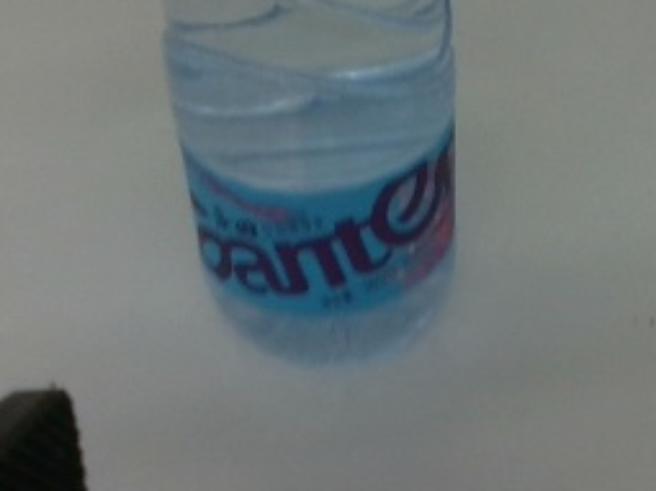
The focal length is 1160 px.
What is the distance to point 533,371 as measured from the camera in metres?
0.306

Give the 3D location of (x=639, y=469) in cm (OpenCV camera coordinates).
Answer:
(7.5, 5.4, 28.1)

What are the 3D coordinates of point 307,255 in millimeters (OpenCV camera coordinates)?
(-4, 2, 255)

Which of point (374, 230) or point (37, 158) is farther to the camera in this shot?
point (37, 158)

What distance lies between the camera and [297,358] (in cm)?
28.1

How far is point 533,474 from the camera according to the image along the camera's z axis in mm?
282

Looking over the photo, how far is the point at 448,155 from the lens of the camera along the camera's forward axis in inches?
10.40

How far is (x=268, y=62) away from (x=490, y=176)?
13.8 cm

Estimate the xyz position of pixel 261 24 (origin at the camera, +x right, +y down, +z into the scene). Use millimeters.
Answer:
(-14, -45, 235)

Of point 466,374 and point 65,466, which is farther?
point 466,374

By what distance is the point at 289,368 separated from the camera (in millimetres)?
309

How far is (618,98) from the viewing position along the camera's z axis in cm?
39.1

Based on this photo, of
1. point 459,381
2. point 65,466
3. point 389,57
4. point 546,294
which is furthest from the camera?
point 546,294

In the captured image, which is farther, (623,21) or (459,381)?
(623,21)

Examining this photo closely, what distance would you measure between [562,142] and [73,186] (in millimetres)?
156

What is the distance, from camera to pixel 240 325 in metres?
0.281

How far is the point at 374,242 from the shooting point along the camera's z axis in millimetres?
256

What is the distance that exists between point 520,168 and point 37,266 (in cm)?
14.9

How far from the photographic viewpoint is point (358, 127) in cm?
24.3

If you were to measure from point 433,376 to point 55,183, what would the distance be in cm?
14.1

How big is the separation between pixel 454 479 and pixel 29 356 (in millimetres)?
118

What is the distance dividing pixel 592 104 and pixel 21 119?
0.635ft

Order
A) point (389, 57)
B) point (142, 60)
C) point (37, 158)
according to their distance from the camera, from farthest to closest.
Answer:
point (142, 60), point (37, 158), point (389, 57)
